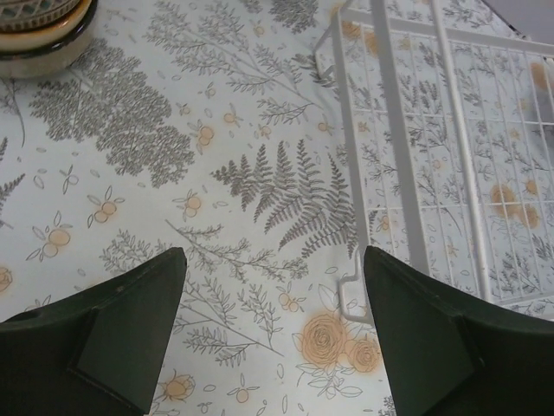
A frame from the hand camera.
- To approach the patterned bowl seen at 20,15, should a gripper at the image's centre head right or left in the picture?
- left
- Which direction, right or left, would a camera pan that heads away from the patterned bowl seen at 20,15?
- right
